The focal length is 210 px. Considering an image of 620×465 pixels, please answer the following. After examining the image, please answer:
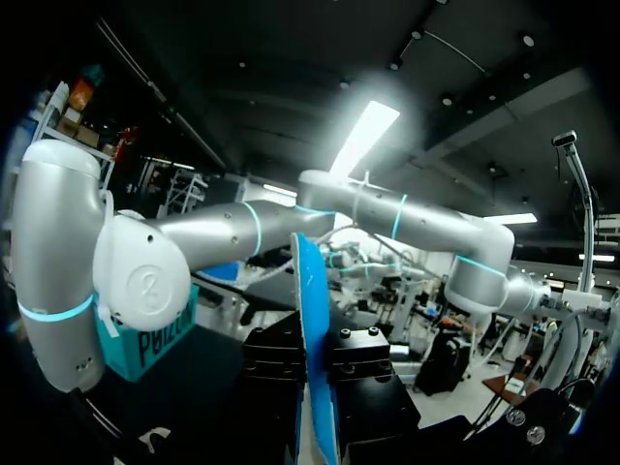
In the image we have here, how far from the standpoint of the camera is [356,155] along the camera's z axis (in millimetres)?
2267

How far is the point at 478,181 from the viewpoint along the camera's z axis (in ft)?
7.89

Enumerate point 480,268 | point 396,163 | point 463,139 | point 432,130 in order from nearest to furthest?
point 480,268 < point 463,139 < point 432,130 < point 396,163

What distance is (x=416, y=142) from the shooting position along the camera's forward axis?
234.4 cm

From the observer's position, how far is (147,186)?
3.19 meters

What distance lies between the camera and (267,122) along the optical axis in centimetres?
310.9

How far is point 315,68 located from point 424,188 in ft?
9.91

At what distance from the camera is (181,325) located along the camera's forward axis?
530mm

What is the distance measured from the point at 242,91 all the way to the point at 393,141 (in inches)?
94.24

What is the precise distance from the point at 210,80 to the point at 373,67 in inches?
95.99

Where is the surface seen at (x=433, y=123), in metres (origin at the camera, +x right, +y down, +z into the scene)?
(1.395, -1.354, 1.849)

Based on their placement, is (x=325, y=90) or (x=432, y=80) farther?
(x=325, y=90)

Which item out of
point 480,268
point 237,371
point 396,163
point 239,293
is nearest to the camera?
point 480,268

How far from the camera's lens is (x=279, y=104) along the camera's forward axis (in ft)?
8.32

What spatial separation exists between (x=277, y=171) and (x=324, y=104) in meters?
2.95

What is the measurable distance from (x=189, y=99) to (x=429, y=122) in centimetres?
339.7

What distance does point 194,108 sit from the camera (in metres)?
2.40

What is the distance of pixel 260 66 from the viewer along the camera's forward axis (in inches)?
72.48

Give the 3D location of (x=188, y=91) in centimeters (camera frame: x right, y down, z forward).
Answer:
(-190.8, -219.9, 202.7)

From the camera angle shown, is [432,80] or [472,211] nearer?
[432,80]

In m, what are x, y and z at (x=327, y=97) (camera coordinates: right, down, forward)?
(0.156, -1.773, 2.140)

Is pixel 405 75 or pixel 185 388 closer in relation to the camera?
pixel 185 388

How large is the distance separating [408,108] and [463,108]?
67.4 centimetres
